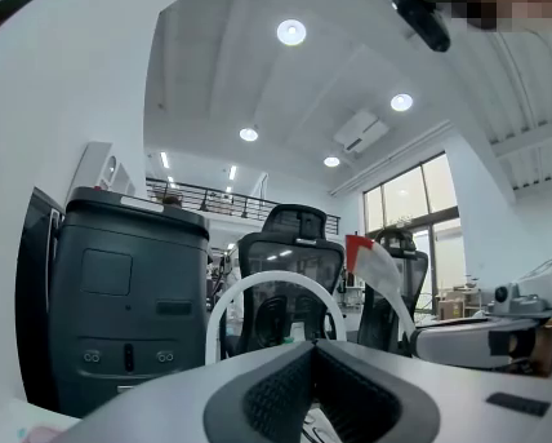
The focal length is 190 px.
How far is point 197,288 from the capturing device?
0.660 metres

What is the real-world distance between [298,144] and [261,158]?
47.68 inches

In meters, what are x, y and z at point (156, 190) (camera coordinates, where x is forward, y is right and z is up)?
(5.616, -3.559, 0.985)

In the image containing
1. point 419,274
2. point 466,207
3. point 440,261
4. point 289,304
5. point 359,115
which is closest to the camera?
point 289,304

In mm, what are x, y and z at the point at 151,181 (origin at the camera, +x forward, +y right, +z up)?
(5619, -3749, 1268)

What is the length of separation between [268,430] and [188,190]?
21.734 ft

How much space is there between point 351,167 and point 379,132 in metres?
1.647

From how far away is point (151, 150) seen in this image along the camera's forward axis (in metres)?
5.496

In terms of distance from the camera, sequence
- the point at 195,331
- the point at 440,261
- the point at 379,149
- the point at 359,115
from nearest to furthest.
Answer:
1. the point at 195,331
2. the point at 440,261
3. the point at 359,115
4. the point at 379,149

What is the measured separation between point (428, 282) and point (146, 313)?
555.7 centimetres

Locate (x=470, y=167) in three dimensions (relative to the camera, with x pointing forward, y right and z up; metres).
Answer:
(3.087, 4.271, 1.451)

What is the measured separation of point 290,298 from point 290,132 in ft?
17.861

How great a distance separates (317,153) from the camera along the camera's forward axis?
5949mm

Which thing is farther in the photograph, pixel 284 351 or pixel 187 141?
pixel 187 141

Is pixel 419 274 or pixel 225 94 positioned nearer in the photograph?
pixel 419 274

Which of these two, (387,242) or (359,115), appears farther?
(359,115)

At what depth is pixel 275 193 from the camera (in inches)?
253.49

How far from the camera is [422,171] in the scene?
4629 millimetres

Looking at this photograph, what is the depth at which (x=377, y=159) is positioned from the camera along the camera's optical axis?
5271mm

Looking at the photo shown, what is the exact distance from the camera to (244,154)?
596.9 centimetres

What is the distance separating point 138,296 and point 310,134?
5747 mm

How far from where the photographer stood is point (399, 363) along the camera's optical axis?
5.7 centimetres

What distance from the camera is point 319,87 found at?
163.16 inches
